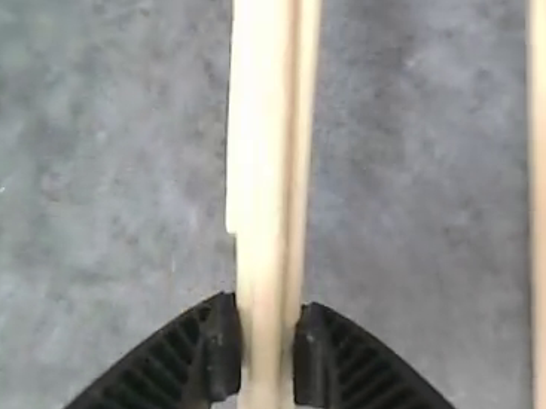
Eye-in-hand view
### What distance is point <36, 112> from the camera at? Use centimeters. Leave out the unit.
14.2

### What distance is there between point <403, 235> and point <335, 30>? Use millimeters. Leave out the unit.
49

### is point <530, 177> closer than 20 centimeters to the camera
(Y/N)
Y

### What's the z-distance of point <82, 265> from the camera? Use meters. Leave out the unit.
0.154

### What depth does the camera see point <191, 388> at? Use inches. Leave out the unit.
4.2

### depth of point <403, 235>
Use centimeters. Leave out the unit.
15.2

